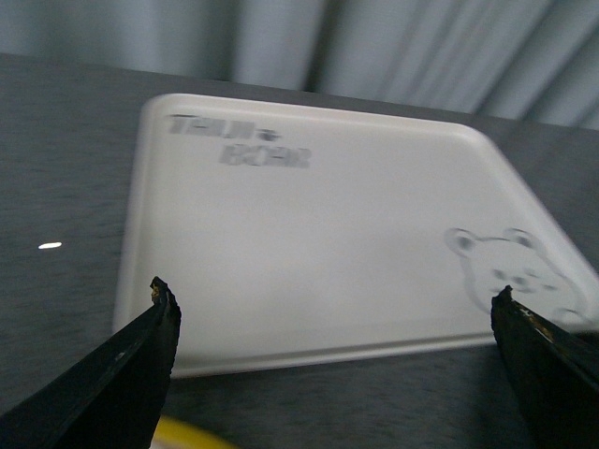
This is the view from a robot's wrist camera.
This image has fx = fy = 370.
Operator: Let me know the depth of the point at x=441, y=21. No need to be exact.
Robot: about 41cm
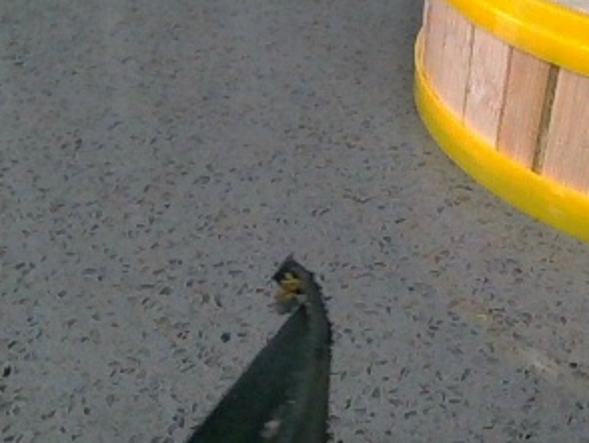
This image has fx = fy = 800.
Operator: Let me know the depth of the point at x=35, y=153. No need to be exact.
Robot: about 28cm
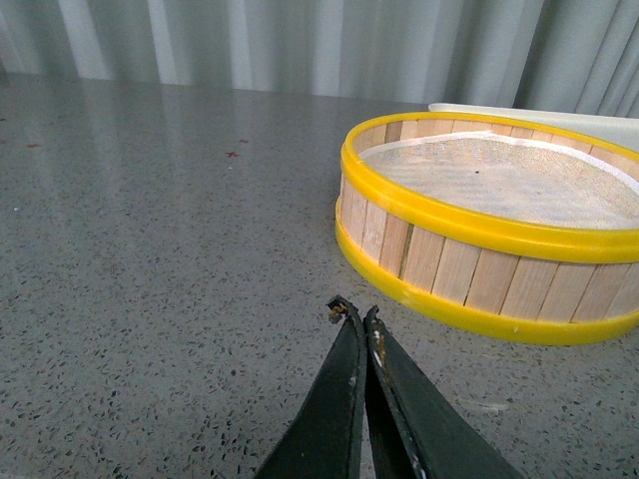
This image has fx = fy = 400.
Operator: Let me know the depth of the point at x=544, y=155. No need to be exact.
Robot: about 34cm
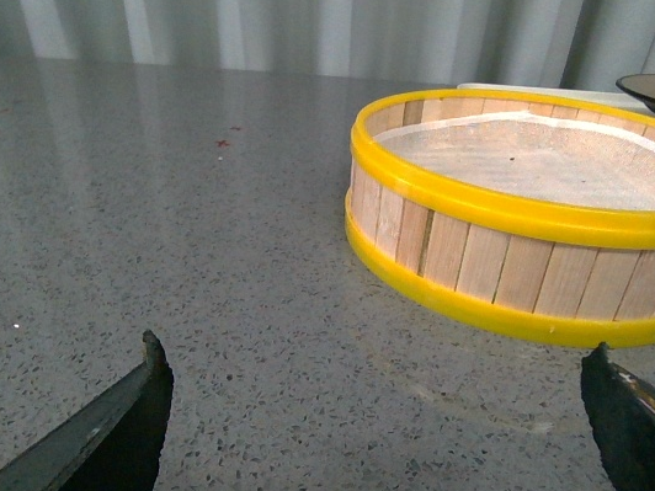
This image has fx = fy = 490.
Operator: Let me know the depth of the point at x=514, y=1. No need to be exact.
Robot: about 70cm
